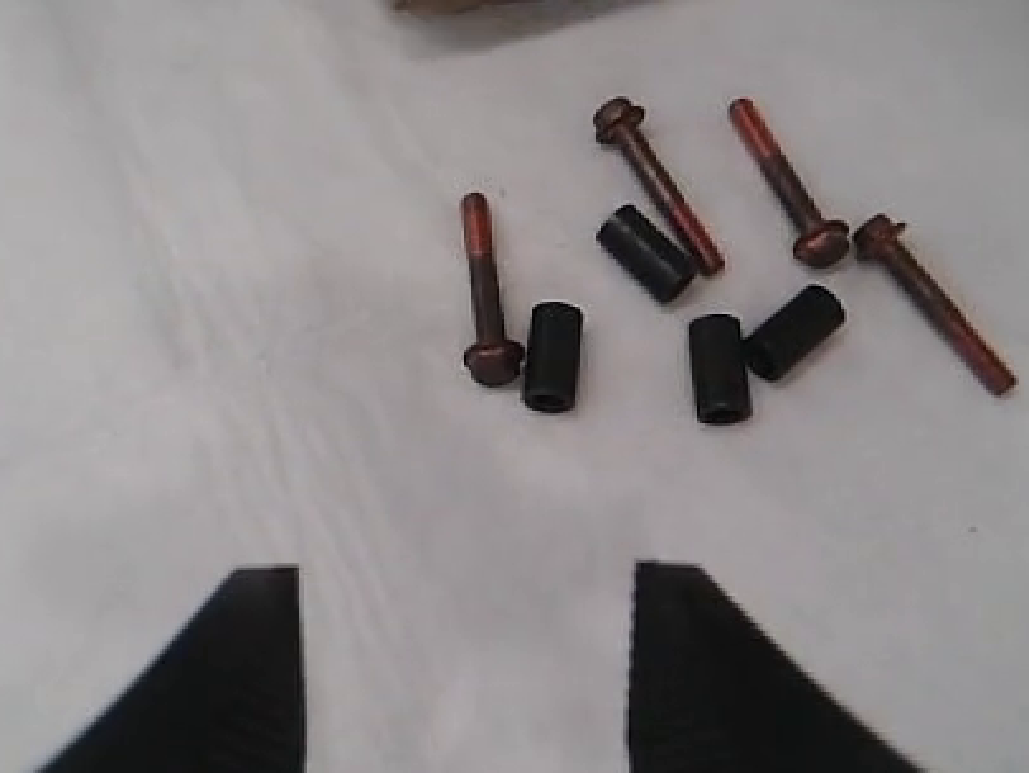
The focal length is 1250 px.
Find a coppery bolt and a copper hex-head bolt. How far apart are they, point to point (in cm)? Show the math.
Coppery bolt: at (492, 361), depth ≈ 39.5 cm
Copper hex-head bolt: at (883, 247), depth ≈ 43.2 cm
Offset in the image plane ≈ 14.1 cm
Depth offset = 43.2 − 39.5 = 3.7 cm
Straight-line distance = √(offset in the image plane² + depth offset²) = √(14.1² + 3.7²) = 14.6 cm
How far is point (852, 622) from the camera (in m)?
0.382
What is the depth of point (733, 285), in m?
0.434
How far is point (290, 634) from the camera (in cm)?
10.8
